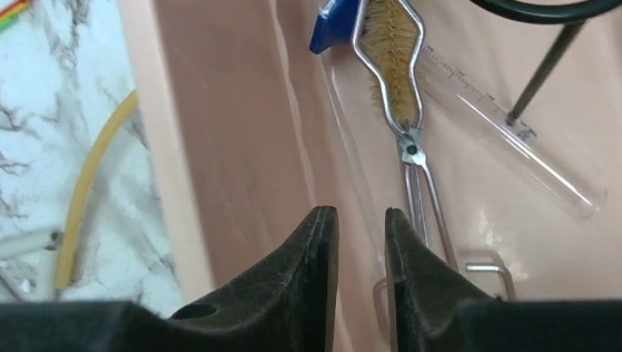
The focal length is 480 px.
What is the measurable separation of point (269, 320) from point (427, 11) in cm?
23.1

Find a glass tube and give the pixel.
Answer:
(515, 148)

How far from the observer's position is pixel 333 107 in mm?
276

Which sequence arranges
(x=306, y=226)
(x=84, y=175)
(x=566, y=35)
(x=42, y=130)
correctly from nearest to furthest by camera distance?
(x=306, y=226), (x=566, y=35), (x=84, y=175), (x=42, y=130)

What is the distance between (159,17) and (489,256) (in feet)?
0.67

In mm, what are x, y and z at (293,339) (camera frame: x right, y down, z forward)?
(-3, 26, 80)

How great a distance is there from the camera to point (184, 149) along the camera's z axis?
0.14m

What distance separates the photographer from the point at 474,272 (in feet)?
0.86

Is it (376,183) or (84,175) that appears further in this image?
(84,175)

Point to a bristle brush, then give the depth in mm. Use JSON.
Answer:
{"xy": [393, 30], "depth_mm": 218}

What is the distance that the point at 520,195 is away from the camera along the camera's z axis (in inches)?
9.92

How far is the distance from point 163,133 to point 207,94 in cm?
2.3

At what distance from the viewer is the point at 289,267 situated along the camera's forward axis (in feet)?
0.31

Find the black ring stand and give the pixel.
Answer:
(554, 10)

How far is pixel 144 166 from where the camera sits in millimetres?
309

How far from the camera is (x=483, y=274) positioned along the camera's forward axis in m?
0.26

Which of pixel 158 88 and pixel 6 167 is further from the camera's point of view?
pixel 6 167

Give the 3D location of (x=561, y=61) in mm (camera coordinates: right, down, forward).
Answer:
(134, -61, 242)

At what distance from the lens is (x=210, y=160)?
15.5cm

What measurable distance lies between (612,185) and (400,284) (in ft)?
0.69
